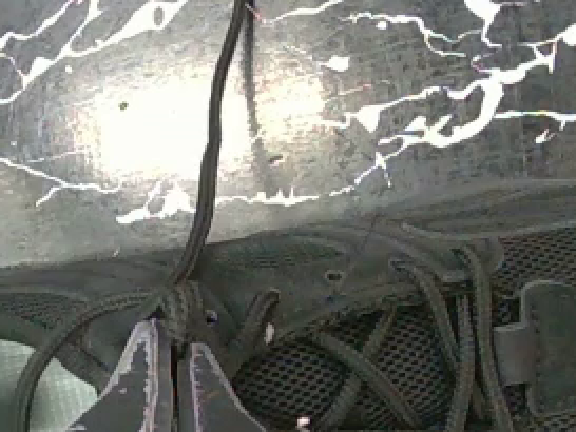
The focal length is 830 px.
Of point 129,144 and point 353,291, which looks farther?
point 129,144

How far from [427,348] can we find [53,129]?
169mm

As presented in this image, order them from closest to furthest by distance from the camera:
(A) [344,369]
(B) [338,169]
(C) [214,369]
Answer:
1. (C) [214,369]
2. (A) [344,369]
3. (B) [338,169]

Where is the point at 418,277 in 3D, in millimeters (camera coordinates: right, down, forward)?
(28, 14, 185)

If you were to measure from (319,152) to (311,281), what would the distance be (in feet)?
0.333

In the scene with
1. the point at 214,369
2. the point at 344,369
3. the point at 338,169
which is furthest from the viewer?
the point at 338,169

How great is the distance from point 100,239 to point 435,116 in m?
0.120

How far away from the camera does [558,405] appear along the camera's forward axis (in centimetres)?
18.8

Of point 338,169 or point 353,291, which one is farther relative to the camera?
point 338,169

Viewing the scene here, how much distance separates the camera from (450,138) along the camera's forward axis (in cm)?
27.2

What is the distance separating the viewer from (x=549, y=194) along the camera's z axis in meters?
0.217

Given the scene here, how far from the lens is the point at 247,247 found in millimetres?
195

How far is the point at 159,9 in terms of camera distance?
0.958 ft

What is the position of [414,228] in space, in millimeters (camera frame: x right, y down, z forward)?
(29, 3, 200)

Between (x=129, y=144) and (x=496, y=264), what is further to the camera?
(x=129, y=144)

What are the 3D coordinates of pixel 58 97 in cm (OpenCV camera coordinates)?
(-8.4, -4.3, 29.4)

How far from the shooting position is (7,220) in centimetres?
29.2

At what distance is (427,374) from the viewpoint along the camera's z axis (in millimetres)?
185

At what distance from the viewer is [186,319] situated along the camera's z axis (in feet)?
0.566

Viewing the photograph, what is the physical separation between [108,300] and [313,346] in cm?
4.9

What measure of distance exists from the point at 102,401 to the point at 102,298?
3.30 inches

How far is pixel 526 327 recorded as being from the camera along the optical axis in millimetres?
185

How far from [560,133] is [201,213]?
116 mm
